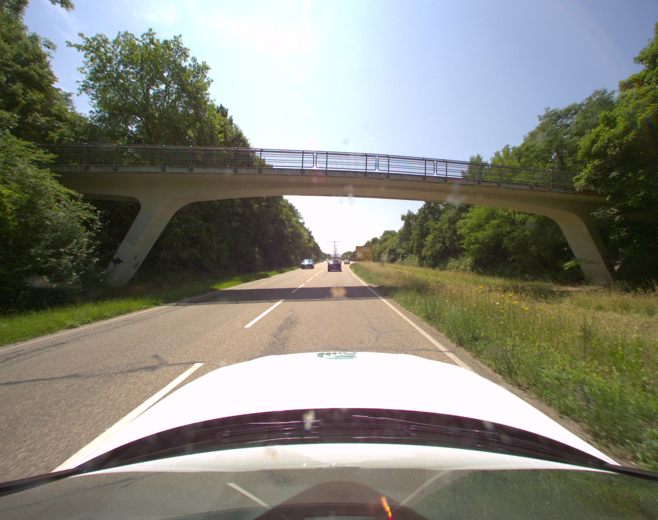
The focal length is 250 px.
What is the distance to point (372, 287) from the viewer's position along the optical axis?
43.1ft

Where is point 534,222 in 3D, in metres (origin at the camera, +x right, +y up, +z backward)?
(16.40, 2.87, -20.10)

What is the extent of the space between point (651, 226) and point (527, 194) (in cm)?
527

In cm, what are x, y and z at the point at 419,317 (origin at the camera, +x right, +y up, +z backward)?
(220, -148, -630)

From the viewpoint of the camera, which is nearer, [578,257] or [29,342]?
[29,342]

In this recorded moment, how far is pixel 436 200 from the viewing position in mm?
17396

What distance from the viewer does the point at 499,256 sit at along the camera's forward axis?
28146 millimetres

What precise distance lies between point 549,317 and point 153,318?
953 centimetres

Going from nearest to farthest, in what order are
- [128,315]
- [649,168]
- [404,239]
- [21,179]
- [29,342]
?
[29,342] < [128,315] < [21,179] < [649,168] < [404,239]

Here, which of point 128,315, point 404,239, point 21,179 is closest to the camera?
point 128,315

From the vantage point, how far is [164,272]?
52.7 ft

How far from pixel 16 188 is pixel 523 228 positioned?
2927 centimetres

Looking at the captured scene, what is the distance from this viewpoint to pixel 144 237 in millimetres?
12954

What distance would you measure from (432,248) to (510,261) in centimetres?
1500

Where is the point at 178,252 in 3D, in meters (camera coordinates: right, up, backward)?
(-11.68, 0.44, -18.58)

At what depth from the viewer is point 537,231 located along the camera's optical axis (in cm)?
2013

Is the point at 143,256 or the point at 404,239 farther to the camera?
the point at 404,239

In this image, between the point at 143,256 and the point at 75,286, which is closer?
the point at 75,286

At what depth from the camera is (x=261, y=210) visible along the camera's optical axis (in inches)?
1293

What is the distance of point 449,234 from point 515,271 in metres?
13.0

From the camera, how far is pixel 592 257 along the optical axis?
16706 mm

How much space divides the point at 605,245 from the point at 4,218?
28.5 m

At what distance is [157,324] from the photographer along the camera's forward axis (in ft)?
19.4
